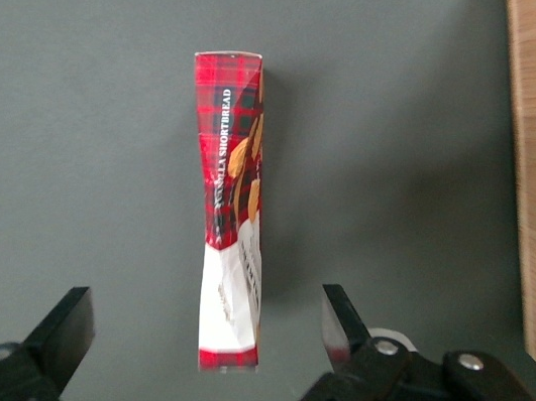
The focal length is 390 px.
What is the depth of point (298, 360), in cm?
36.9
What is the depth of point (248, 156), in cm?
25.6
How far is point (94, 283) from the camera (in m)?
0.366
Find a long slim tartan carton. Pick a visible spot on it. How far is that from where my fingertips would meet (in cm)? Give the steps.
Where the fingertips would meet: at (204, 289), depth ≈ 16.3 cm
Long slim tartan carton: at (232, 201), depth ≈ 24.1 cm
Ahead = object depth - fingertip depth = 24.1 - 16.3 = 7.8 cm
Right of the fingertips ≈ 1.2 cm
Down from the fingertips ≈ -3.0 cm
Total distance = √(ahead² + right² + down²) = √(7.8² + 1.2² + (-3.0)²) = 8.4 cm
